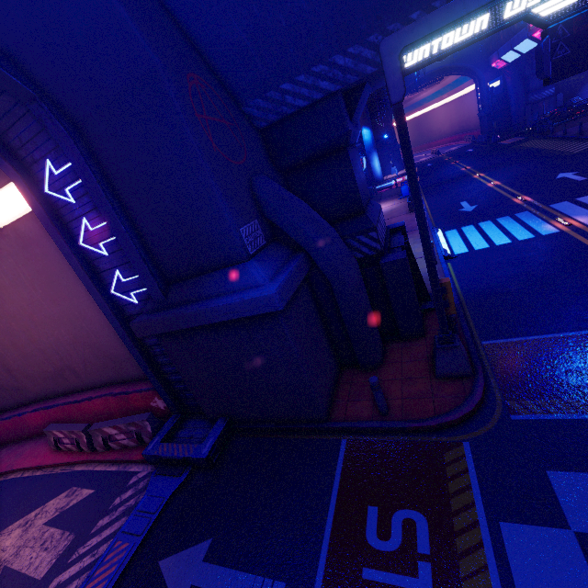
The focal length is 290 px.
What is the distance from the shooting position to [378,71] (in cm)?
700

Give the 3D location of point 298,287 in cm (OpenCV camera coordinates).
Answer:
(10, -16, 682)

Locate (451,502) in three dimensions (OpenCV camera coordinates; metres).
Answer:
(2.77, 3.66, 5.18)

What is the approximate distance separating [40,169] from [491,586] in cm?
1164

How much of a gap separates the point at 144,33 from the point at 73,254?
5.42m

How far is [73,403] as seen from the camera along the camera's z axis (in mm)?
11367

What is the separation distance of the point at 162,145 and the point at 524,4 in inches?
252

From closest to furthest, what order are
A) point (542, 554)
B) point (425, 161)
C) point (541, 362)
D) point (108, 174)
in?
1. point (542, 554)
2. point (108, 174)
3. point (541, 362)
4. point (425, 161)

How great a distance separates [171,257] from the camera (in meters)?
7.12

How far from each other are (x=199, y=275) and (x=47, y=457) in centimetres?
1010

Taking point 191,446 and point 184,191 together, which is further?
point 191,446

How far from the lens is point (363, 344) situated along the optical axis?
27.3 feet

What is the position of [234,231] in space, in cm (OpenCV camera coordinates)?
(-126, -134, 625)

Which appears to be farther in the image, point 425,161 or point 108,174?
point 425,161

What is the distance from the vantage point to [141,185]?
643cm

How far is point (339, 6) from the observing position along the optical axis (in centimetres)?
566

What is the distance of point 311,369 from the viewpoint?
7.28m

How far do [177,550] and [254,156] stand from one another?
363 inches

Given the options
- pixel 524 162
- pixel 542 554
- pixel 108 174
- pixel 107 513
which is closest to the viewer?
pixel 542 554

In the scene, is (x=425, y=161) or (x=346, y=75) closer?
(x=346, y=75)

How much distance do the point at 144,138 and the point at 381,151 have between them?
51.5 meters

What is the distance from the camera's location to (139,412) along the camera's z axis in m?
10.7

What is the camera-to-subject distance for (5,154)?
6.79 meters
